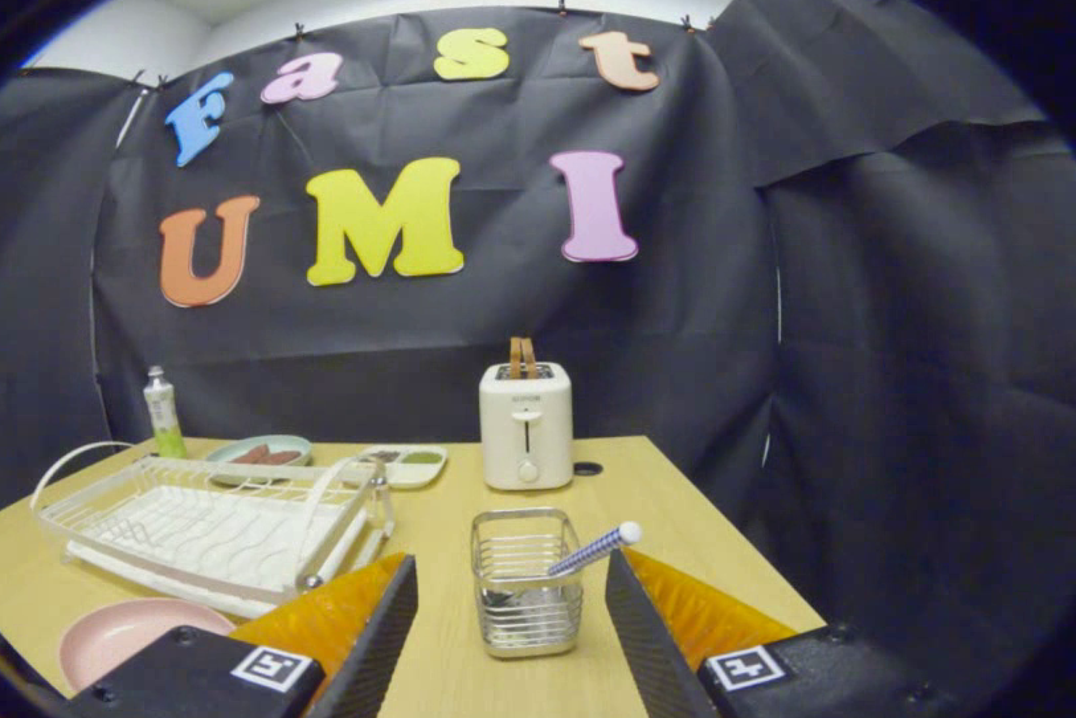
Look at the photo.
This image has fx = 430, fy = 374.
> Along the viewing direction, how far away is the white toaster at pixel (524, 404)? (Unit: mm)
Somewhere near 533mm.
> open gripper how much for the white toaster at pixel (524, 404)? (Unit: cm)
Close to 11.7cm.
